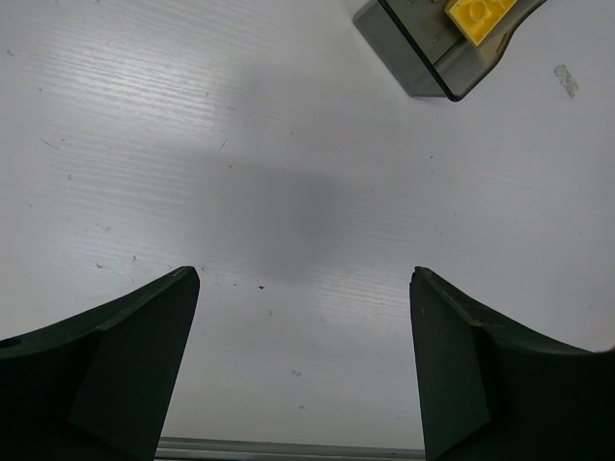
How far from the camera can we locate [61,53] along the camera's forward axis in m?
0.240

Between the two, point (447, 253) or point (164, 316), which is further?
point (447, 253)

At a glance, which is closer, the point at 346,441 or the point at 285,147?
the point at 285,147

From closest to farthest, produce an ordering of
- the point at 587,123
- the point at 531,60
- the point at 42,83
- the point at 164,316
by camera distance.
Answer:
the point at 164,316, the point at 42,83, the point at 531,60, the point at 587,123

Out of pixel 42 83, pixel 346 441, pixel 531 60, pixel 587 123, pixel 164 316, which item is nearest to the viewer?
pixel 164 316

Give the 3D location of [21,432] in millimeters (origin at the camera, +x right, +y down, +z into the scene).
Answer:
(-54, 38, 71)

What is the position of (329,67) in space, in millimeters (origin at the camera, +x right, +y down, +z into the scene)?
(16, -116, 271)

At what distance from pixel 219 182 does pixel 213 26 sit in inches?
4.10

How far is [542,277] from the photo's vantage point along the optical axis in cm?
36.3

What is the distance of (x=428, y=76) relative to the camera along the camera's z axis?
0.752ft

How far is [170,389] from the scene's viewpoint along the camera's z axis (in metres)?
0.127

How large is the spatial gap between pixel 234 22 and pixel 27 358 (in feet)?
0.800

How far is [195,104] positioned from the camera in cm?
26.3

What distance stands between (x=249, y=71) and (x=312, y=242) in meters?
0.136

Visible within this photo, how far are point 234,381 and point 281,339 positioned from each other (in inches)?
2.30

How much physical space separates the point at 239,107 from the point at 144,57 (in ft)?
0.222

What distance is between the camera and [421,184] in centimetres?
31.1

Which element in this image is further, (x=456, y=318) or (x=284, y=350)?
(x=284, y=350)

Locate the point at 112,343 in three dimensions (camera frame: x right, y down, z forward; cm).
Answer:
(-5.0, 2.9, 9.5)

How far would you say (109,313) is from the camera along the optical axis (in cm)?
10.1

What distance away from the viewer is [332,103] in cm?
27.9

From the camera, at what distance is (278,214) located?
297 millimetres

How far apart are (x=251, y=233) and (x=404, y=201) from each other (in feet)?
0.414
